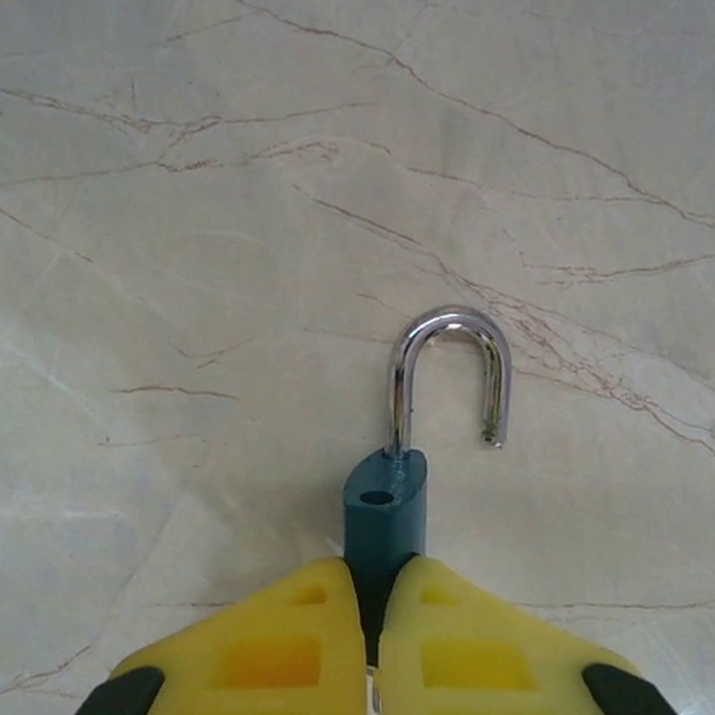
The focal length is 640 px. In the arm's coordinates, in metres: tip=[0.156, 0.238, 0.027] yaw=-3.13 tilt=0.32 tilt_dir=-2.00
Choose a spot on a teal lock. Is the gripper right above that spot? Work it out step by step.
Teal lock: at (385, 494)
Going straight down, the gripper lands at: (354, 543)
Gap right in the picture ≈ 0.003 m
Gap up in the picture ≈ 0.014 m
Picture right, in the arm's axes = (cos(yaw), sin(yaw)) = (cos(-3.13), sin(-3.13)) = (-1.000, -0.012)
Picture up, in the arm's axes = (-sin(yaw), cos(yaw)) = (0.012, -1.000)
Move = gap right * picture right + gap up * picture up = 0.003 * (-1.000, -0.012) + 0.014 * (0.012, -1.000) = (-0.003, -0.014) m
Target = tip + move = (0.156, 0.238) + (-0.003, -0.014) = (0.153, 0.224) m
Distance to move = sqrt((-0.003)^2 + (-0.014)^2) = 0.014 m
Lined up (within 0.02 m)? 0.014 < 0.02, so yes
